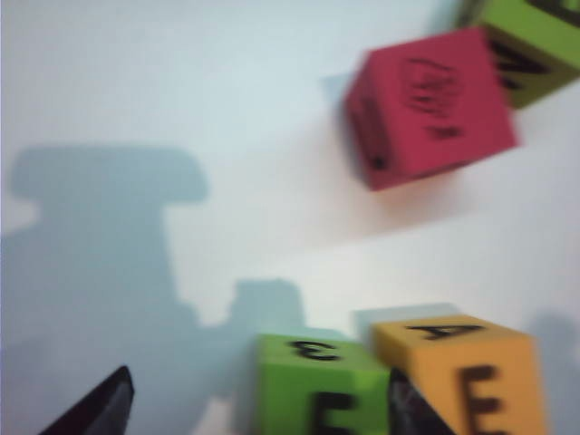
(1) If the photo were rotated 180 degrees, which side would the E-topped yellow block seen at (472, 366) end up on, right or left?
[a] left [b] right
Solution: a
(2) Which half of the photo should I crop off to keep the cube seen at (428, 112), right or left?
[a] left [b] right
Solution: a
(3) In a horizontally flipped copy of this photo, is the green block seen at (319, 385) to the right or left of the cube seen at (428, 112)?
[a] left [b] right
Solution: b
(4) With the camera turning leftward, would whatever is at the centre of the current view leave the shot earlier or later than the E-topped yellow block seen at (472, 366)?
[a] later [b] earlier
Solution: a
